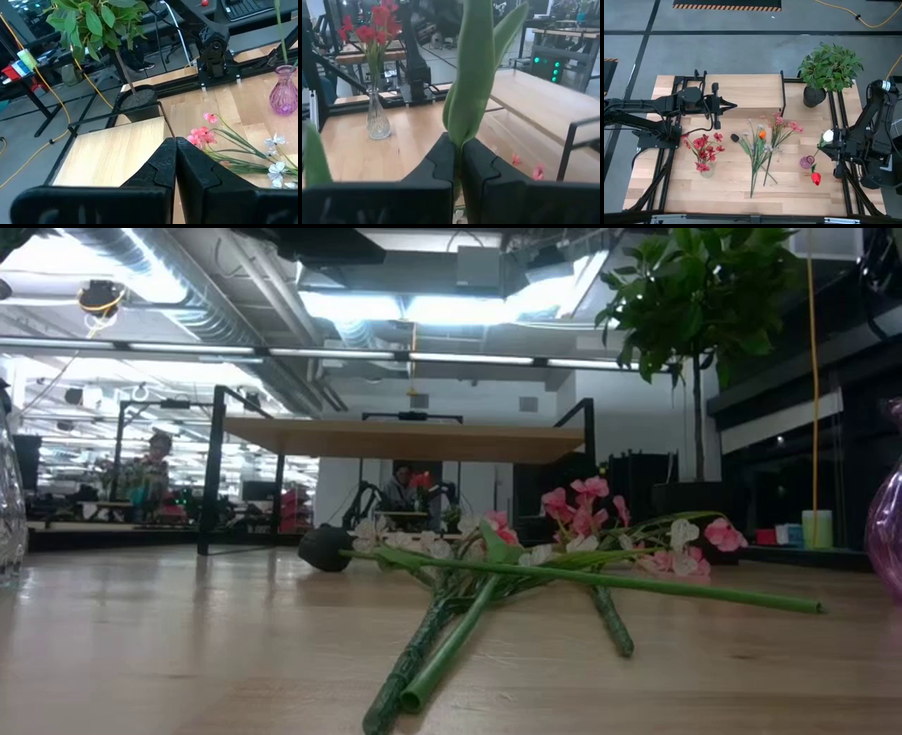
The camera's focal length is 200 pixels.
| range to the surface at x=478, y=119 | 96 millimetres |
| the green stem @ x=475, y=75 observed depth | 92 millimetres |
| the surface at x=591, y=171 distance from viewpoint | 477 millimetres |
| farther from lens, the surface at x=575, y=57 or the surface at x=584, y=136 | The surface at x=575, y=57 |
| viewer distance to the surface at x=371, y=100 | 551 millimetres |
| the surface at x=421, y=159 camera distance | 504 millimetres |
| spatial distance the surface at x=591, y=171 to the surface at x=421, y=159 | 390 millimetres |
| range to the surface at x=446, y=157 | 77 millimetres |
